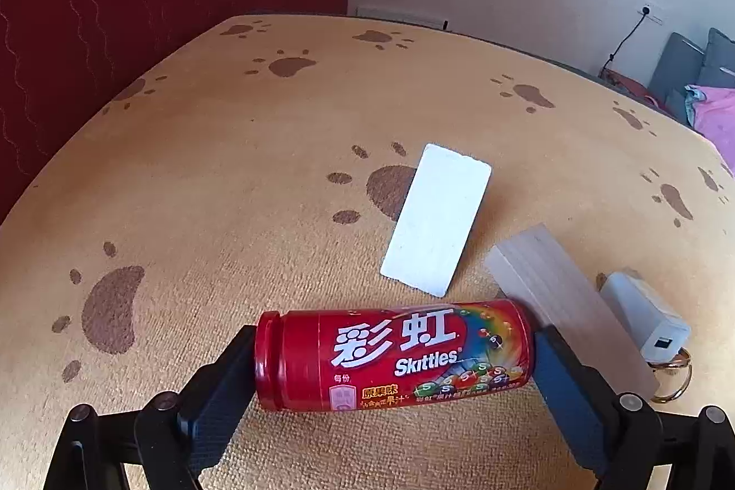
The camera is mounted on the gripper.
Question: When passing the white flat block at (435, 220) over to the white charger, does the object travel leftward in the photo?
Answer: No

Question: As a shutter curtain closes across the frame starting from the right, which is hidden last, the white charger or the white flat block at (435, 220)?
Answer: The white flat block

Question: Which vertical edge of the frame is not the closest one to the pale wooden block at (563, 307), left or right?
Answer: Left

